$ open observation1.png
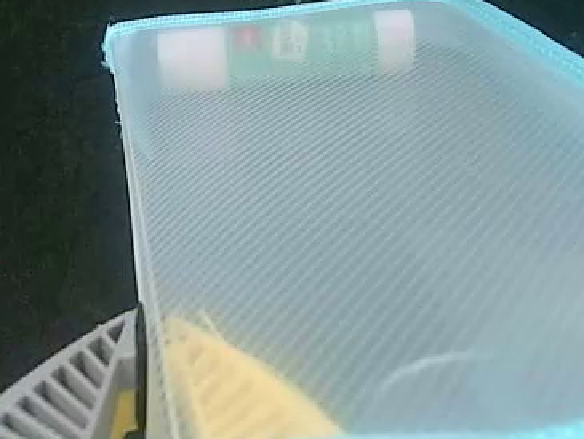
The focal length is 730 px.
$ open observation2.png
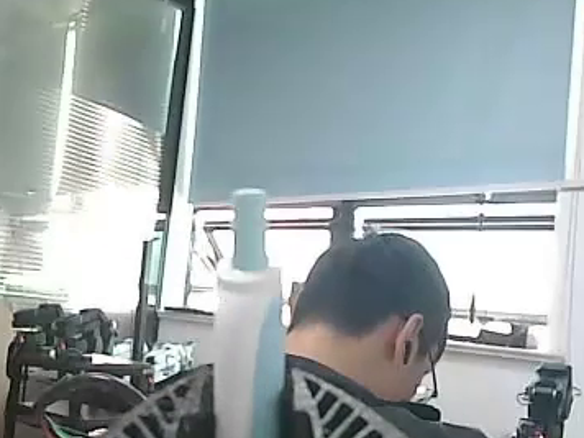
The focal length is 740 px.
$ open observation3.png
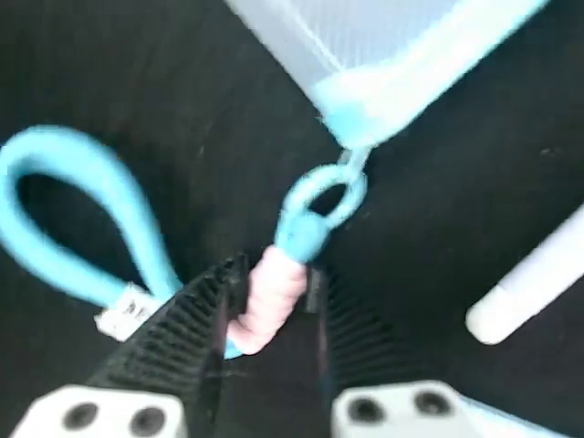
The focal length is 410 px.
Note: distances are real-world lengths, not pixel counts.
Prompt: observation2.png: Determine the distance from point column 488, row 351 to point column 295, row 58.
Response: approximately 156.6 centimetres

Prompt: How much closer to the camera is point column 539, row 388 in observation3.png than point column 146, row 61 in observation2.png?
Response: 364.3 centimetres

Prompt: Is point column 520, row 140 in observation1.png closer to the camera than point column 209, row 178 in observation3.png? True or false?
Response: false

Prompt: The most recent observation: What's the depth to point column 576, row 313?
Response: approximately 12.5 centimetres

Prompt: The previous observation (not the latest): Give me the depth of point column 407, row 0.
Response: approximately 304.5 centimetres

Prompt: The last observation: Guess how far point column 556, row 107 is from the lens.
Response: approximately 10.7 centimetres

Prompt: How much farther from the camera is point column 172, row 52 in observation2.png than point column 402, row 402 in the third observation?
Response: 382.1 centimetres

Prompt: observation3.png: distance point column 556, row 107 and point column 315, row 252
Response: approximately 7.4 centimetres

